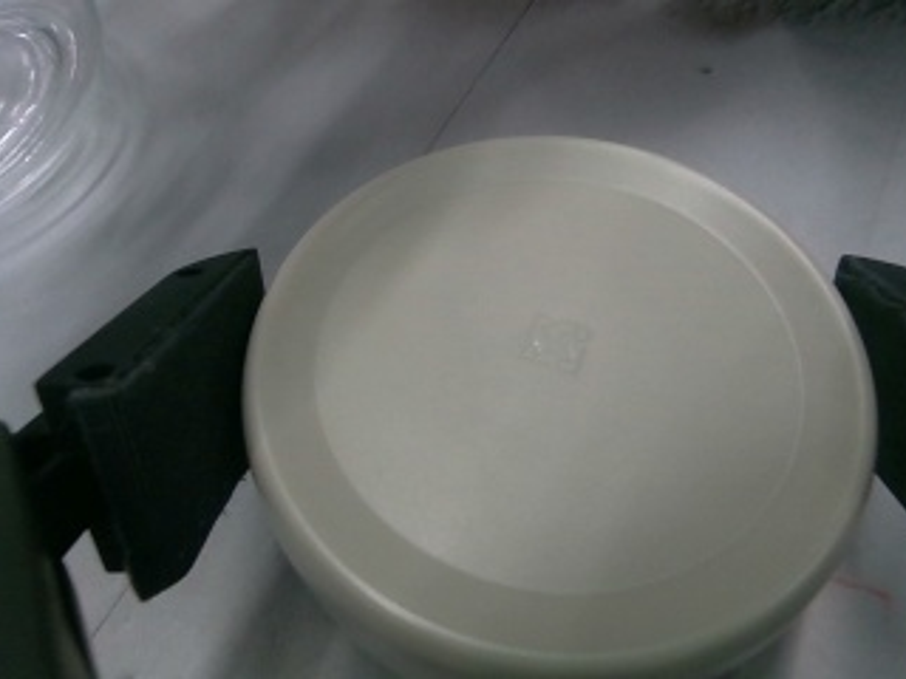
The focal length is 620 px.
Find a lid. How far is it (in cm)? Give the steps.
Position in the image: (559, 397)
Edges: (244, 407), (873, 407)
Apparent size = 873 − 244 = 629 px
Real size ≈ 7.6 cm
Depth = focal length × real size / apparent size = 620 × 7.6 / 629 = 7.5 cm
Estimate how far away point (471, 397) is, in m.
0.075
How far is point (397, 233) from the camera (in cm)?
8.6
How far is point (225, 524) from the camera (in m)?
0.098
